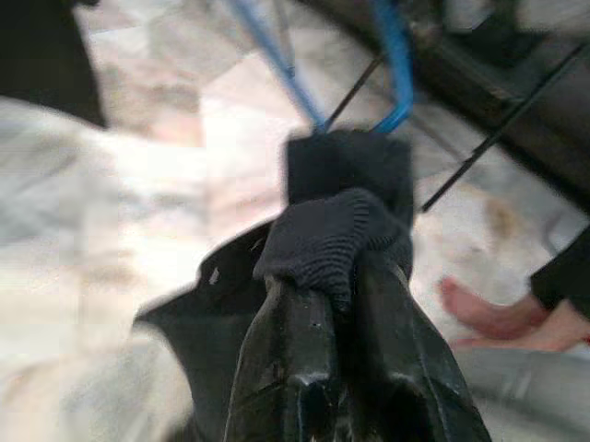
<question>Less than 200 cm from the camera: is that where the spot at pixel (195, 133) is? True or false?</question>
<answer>True.</answer>
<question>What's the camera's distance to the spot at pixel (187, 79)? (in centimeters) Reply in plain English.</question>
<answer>From the lens, the spot at pixel (187, 79) is about 120.2 cm away.</answer>
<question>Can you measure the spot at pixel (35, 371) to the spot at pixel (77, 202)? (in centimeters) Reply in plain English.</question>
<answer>From the spot at pixel (35, 371) to the spot at pixel (77, 202) it is 37.9 cm.</answer>
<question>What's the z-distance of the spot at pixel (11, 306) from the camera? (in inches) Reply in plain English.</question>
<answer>From the lens, the spot at pixel (11, 306) is about 29.1 in away.</answer>
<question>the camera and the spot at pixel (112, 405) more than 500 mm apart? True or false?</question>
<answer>True.</answer>
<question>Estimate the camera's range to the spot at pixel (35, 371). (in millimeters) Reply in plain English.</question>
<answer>The z-distance from the camera to the spot at pixel (35, 371) is 690 mm.</answer>
